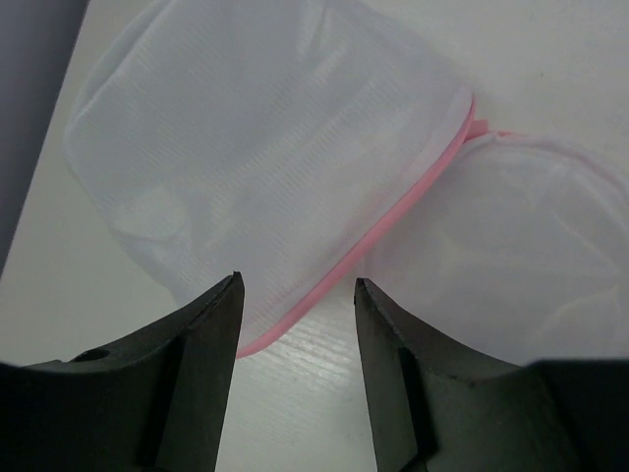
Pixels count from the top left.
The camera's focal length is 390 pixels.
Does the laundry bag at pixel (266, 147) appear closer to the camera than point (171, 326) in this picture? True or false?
False.
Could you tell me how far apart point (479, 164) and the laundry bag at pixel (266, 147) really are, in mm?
Roughly 152 millimeters.
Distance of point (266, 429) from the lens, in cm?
Roughly 28.1 centimeters.
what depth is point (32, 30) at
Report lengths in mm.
Roughly 351 millimeters.
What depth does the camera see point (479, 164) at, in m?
Roughly 0.257 meters.
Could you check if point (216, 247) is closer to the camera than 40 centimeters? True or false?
True.
